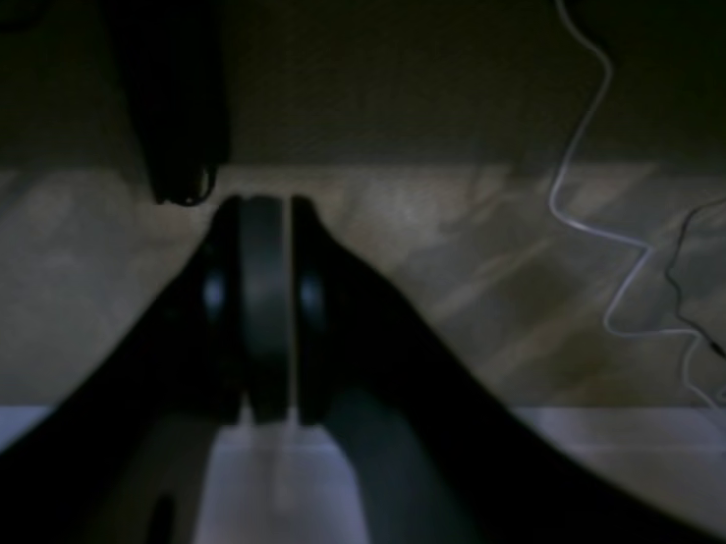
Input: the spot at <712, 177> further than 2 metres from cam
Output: no
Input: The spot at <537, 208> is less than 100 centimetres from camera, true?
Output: yes
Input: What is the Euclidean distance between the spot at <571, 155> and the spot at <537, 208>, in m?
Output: ~0.087 metres
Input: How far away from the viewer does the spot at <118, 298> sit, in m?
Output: About 0.820 metres from the camera.
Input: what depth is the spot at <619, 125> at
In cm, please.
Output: About 73.4 centimetres.
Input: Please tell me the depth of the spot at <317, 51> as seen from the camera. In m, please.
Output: Depth: 0.601 metres.
